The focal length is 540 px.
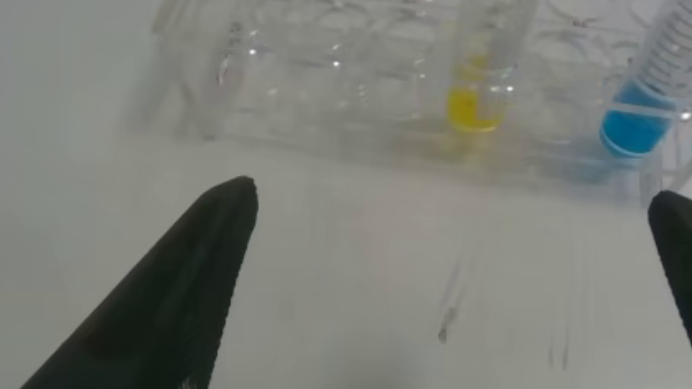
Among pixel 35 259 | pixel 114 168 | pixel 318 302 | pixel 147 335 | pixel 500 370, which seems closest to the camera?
pixel 147 335

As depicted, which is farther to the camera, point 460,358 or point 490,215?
point 490,215

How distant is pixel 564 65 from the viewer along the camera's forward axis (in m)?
0.275

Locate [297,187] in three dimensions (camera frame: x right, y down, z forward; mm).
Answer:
(-24, -3, 279)

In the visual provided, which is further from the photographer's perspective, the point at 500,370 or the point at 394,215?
the point at 394,215

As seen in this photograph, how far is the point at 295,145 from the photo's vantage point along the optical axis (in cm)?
29.2

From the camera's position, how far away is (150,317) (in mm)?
84

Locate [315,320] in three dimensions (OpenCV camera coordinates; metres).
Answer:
(-0.013, 0.057, 0.243)

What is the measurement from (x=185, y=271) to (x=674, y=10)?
18.5 centimetres

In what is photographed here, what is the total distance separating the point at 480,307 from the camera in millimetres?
238

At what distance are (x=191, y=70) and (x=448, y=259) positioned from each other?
0.186 metres

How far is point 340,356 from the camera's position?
0.766 feet

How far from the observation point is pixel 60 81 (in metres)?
0.330

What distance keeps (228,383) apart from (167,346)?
0.536 feet

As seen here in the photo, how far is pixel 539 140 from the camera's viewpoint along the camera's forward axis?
0.278m

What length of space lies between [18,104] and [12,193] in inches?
2.35

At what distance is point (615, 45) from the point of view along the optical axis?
12.00 inches

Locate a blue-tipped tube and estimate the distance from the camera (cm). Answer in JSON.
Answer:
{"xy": [689, 45], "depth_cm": 17.9}

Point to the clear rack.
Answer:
(297, 30)
